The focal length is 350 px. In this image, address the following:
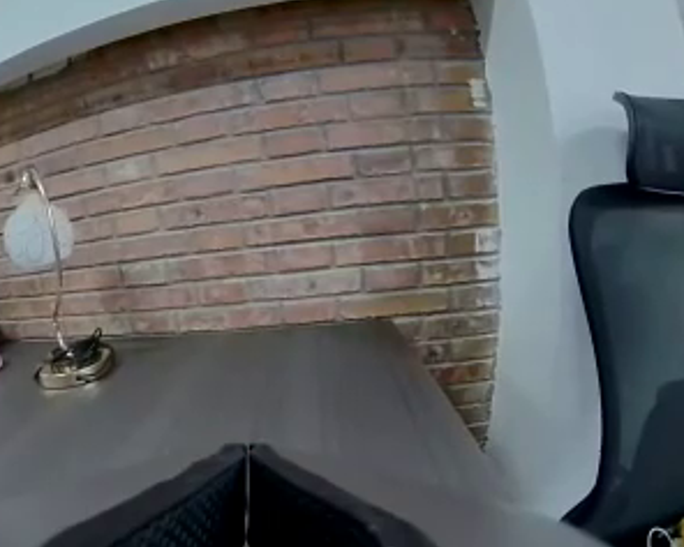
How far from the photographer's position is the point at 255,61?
0.628 m

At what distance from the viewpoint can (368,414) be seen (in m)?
0.418

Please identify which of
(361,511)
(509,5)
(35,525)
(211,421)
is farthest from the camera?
(509,5)

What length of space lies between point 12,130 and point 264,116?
64.4 centimetres

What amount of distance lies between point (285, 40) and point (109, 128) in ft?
1.388

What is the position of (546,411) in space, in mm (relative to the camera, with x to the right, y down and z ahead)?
(392, 253, 617)

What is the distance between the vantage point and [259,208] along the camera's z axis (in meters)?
0.686

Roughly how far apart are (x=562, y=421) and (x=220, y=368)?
60.6cm

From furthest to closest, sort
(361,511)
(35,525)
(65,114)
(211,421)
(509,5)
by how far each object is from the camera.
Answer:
(65,114), (509,5), (211,421), (35,525), (361,511)

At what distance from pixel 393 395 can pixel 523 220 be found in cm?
43.0

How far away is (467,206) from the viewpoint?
2.395 ft

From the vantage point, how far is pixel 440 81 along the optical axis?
0.677 metres

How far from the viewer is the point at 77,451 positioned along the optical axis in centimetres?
31.6

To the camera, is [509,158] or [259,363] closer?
[259,363]

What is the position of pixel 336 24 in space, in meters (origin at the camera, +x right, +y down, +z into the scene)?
(0.010, -0.506, 0.631)

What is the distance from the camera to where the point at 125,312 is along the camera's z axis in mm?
696

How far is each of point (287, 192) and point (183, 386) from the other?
1.371 ft

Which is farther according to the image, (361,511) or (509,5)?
(509,5)

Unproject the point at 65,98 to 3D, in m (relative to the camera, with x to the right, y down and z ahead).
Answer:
(-0.609, -0.415, 0.585)

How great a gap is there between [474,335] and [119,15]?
3.196 ft

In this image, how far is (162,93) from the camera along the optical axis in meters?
0.617

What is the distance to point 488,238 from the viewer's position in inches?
29.43
